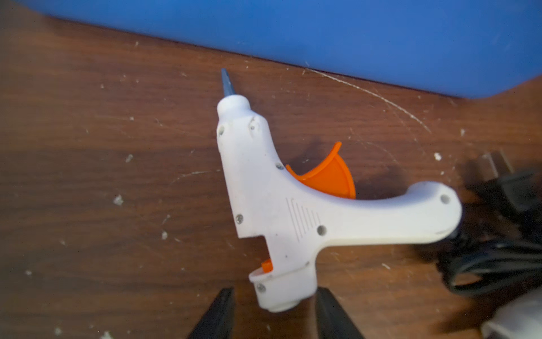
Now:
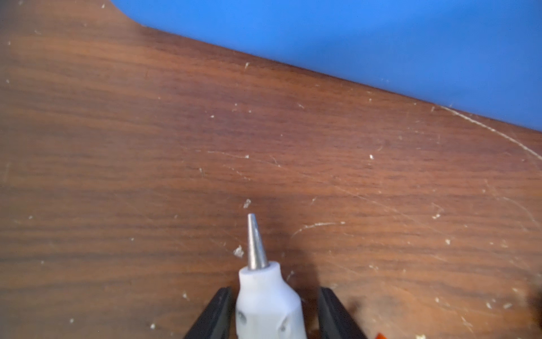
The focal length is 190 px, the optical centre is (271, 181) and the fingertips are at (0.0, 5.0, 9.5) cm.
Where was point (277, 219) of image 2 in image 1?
[156, 170]
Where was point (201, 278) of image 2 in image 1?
[81, 226]
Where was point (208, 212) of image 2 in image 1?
[92, 167]
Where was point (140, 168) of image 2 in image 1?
[29, 133]
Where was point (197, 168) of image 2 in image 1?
[84, 130]
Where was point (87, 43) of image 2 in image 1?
out of view
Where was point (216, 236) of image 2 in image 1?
[98, 188]
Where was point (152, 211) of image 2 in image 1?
[38, 169]
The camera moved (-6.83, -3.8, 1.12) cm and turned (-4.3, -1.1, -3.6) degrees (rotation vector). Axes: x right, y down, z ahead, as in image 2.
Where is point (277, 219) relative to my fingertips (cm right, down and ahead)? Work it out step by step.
Same point in image 1: (156, 170)
Lens distortion: small
With the camera's turn undone = (156, 170) rotated by (4.3, 1.1, 3.6) degrees = (161, 149)
Shift in x = 161 - 277 = -116 px
Pixels from centre = 161 - 271 = -110 px
Depth = (focal length × move right - pixels from centre × move ahead) / shift = (190 × (-6.83) - (-110) × 1.12) / (-116) = (-1297.7 - (-123.2)) / (-116) = -1174.5 / (-116) = 10.1 cm
Right of the camera = (x - centre x) × depth / focal length = (277 - 271) × 10.1 / 190 = 0.3 cm
Down from the camera = (y - centre y) × depth / focal length = (219 - 181) × 10.1 / 190 = 2.0 cm
From the fingertips = (right, down, depth) - fingertips = (0.3, 2.0, 10.1) - (0.0, 5.0, 9.5) = (0.3, -3.0, 0.6) cm
Between the fingers? no
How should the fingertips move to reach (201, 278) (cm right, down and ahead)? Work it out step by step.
Same point in image 1: (81, 226)
Lens distortion: small
With the camera's turn undone = (81, 226) rotated by (4.3, 1.1, 3.6) degrees = (88, 199)
Shift in x = 88 - 201 = -113 px
Pixels from centre = 88 - 271 = -183 px
Depth = (focal length × move right - pixels from centre × move ahead) / shift = (190 × (-6.83) - (-183) × 1.12) / (-113) = (-1297.7 - (-204.96)) / (-113) = -1092.74 / (-113) = 9.7 cm
Right of the camera ≈ -3.6 cm
Down from the camera ≈ 4.6 cm
From the fingertips = (right, down, depth) - fingertips = (-3.6, 4.6, 9.7) - (0.0, 5.0, 9.5) = (-3.6, -0.4, 0.2) cm
Between the fingers? maybe
